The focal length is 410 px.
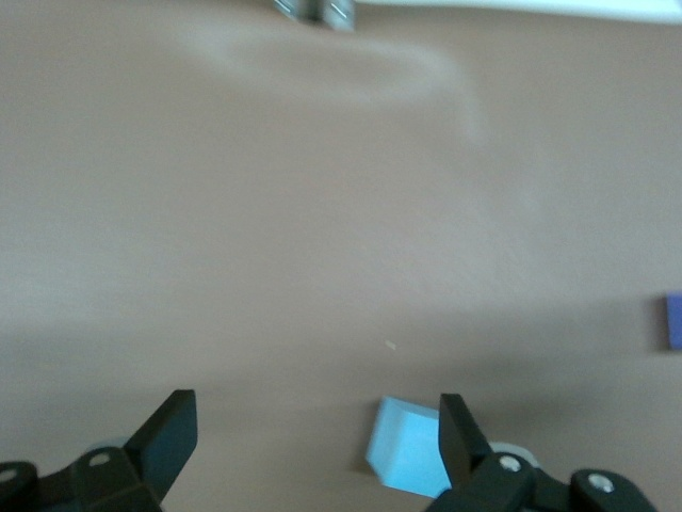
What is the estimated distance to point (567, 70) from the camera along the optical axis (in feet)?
1.51

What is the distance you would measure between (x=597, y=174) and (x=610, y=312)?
15.0 cm

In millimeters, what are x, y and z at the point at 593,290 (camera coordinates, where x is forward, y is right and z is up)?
(435, 264, -32)

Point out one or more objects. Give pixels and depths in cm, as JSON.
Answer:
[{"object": "block", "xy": [411, 447], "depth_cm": 33.2}]

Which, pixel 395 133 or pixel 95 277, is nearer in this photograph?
pixel 95 277

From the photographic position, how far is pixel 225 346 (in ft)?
1.22

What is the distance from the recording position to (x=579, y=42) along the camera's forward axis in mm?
467

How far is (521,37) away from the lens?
45.6 cm

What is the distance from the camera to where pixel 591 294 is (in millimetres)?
434

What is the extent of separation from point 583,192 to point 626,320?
14.4 cm

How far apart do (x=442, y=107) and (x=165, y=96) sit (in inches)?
10.82

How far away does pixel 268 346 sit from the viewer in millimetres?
378

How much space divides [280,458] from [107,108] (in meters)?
0.36

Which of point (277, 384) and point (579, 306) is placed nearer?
point (277, 384)

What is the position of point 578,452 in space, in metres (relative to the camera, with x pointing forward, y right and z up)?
(0.411, 0.235, -0.193)

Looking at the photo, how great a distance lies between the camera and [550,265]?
43.1cm

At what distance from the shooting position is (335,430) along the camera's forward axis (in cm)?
37.8
